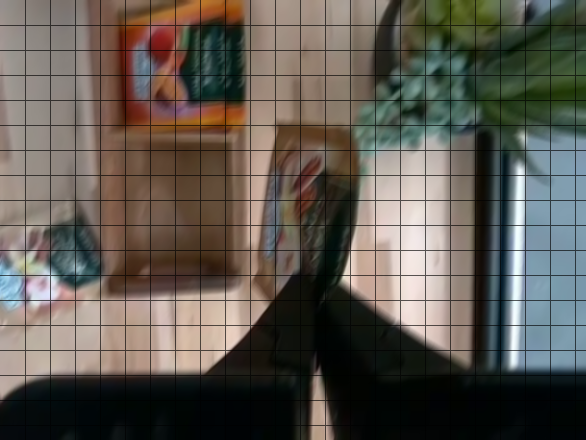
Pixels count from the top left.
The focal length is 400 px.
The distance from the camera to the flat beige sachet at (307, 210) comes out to 112 mm.
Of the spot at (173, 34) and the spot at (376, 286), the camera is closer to the spot at (173, 34).
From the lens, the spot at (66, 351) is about 254 mm away.
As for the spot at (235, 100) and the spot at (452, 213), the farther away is the spot at (452, 213).
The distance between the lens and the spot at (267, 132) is 266 mm.
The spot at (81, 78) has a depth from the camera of 238 mm.
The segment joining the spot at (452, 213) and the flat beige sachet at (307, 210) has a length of 223 mm.
